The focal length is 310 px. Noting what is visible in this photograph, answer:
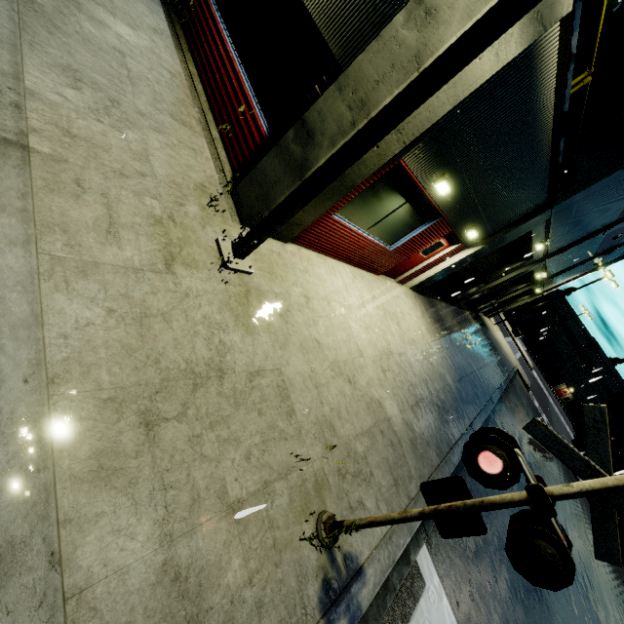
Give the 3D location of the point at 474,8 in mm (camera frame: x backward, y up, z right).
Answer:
(-3436, 3344, 1788)

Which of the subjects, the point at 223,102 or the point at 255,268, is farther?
the point at 223,102

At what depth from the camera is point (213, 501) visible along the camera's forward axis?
108 inches

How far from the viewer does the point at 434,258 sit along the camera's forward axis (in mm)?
10570

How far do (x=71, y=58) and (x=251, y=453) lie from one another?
5.44 m

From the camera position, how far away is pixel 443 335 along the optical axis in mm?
12523

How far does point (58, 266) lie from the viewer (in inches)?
106

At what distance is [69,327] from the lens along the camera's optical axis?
255 centimetres

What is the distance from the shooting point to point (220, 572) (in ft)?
8.32

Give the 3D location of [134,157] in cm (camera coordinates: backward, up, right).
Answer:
(-405, 200, -231)

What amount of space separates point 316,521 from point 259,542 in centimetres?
83

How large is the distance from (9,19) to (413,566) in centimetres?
890

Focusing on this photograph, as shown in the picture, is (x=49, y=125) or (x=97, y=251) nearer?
(x=97, y=251)

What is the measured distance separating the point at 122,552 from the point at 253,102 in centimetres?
666

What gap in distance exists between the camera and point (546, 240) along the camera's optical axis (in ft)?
42.0

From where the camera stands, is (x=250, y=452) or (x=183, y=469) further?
(x=250, y=452)

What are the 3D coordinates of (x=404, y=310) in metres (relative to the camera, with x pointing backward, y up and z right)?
(-10.05, 0.05, 2.97)

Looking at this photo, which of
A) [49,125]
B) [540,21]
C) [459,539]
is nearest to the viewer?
[49,125]

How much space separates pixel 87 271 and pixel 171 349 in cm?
103

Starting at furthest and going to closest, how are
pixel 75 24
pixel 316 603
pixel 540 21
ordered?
1. pixel 75 24
2. pixel 540 21
3. pixel 316 603

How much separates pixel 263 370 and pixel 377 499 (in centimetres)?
255

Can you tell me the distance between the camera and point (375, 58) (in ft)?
13.5

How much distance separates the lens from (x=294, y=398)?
4.19m
